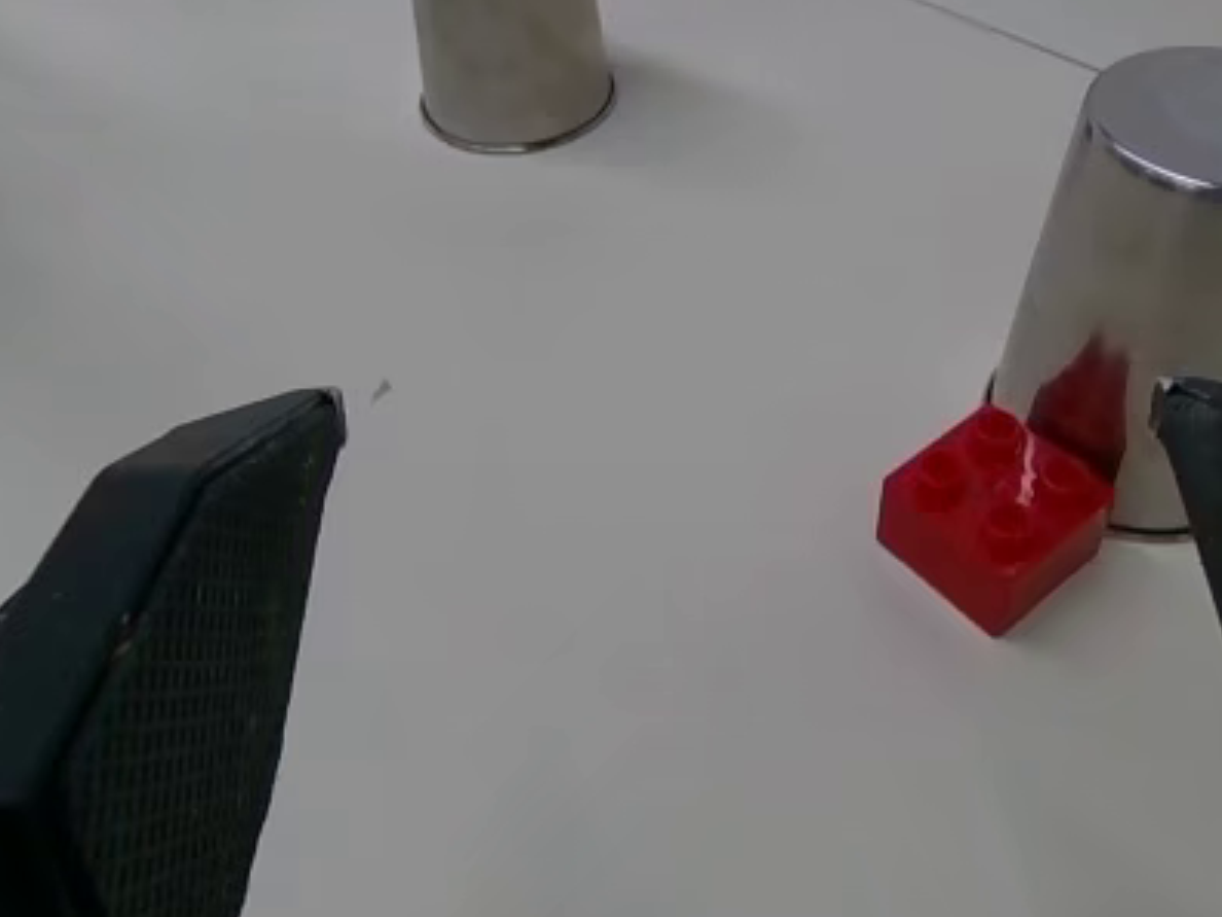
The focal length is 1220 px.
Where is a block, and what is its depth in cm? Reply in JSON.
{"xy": [992, 514], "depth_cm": 21.1}
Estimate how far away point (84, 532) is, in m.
0.073
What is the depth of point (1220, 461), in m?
0.094
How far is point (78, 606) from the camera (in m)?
0.066
